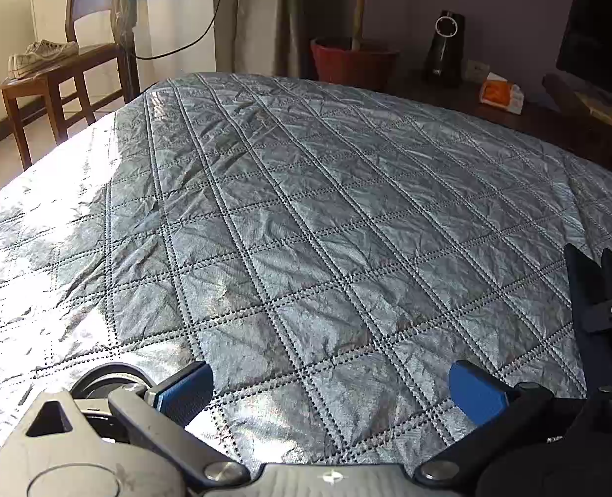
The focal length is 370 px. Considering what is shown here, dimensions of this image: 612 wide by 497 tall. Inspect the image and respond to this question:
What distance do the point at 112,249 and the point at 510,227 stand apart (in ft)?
1.092

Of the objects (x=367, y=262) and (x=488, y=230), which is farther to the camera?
(x=488, y=230)

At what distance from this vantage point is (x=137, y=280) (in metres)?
0.236

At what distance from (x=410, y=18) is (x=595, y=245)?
117.4 cm

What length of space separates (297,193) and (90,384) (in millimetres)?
218

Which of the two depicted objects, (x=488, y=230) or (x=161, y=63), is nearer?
(x=488, y=230)

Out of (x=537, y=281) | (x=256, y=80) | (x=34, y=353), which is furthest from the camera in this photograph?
(x=256, y=80)

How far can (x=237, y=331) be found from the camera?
0.207 meters

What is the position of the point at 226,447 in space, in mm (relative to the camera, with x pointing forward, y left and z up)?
(158, 40, -96)

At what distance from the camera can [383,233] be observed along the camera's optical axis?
0.908 feet

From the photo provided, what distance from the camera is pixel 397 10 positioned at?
1099 mm

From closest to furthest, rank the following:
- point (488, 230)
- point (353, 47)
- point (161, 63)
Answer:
1. point (488, 230)
2. point (353, 47)
3. point (161, 63)

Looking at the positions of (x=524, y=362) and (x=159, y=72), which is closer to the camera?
(x=524, y=362)

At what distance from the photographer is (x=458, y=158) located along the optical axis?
0.380 m

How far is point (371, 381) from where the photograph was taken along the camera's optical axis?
18.5 cm

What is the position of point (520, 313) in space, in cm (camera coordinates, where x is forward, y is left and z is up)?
(22.0, -14.7, -4.3)

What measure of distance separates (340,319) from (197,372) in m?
0.110

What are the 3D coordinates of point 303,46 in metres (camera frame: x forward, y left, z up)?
(1.040, 0.019, 0.642)

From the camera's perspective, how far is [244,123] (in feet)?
1.362

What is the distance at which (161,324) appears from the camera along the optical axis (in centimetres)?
20.9

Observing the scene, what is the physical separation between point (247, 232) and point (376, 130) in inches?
9.11

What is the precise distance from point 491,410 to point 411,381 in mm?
91

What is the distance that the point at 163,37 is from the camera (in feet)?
3.283
